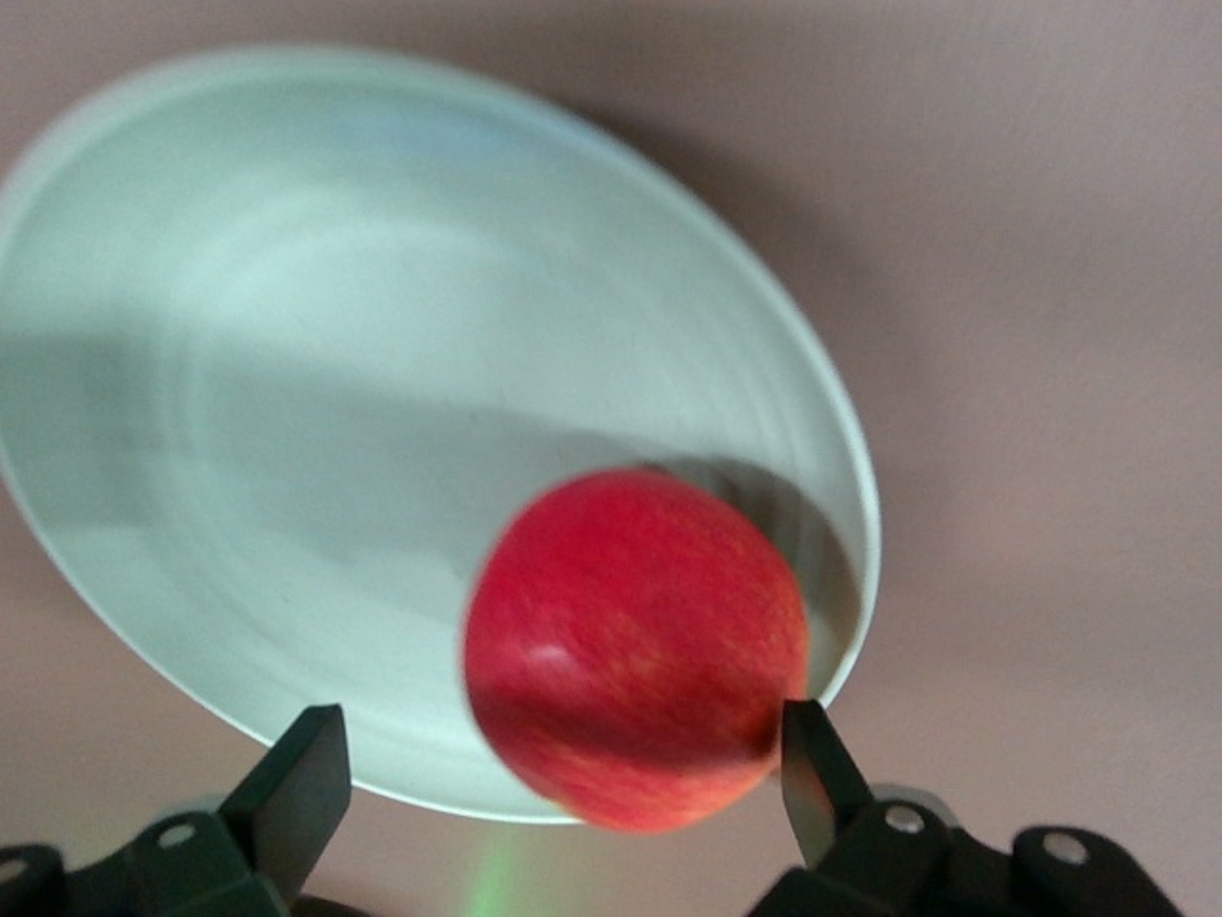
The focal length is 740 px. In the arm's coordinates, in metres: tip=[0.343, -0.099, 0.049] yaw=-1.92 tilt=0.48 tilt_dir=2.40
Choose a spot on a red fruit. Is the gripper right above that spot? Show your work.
Red fruit: pixel (634, 650)
Where the gripper would land: (566, 730)
Error right in the picture ≈ 0.017 m
Error up in the picture ≈ 0.037 m
Picture right, in the arm's axes = (cos(yaw), sin(yaw)) = (cos(-1.92), sin(-1.92)) = (-0.342, -0.940)
Picture up, in the arm's axes = (-sin(yaw), cos(yaw)) = (0.940, -0.342)
Move = error right × picture right + error up × picture up = 0.017 × (-0.342, -0.940) + 0.037 × (0.940, -0.342) = (0.029, -0.029) m
Target = tip + move = (0.343, -0.099) + (0.029, -0.029) = (0.372, -0.128) m
Distance to move = √(0.029² + (-0.029)²) = 0.041 m
Lined up (within 0.02 m)? 0.041 ≥ 0.02, so no
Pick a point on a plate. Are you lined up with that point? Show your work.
Plate: pixel (337, 297)
Where the gripper would land: (566, 730)
Error right in the picture ≈ -0.063 m
Error up in the picture ≈ 0.079 m
Picture right, in the arm's axes = (cos(yaw), sin(yaw)) = (cos(-1.92), sin(-1.92)) = (-0.342, -0.940)
Picture up, in the arm's axes = (-sin(yaw), cos(yaw)) = (0.940, -0.342)
Move = error right × picture right + error up × picture up = -0.063 × (-0.342, -0.940) + 0.079 × (0.940, -0.342) = (0.096, 0.032) m
Target = tip + move = (0.343, -0.099) + (0.096, 0.032) = (0.439, -0.067) m
Distance to move = √(0.096² + 0.032²) = 0.101 m
Lined up (within 0.02 m)? 0.101 ≥ 0.02, so no
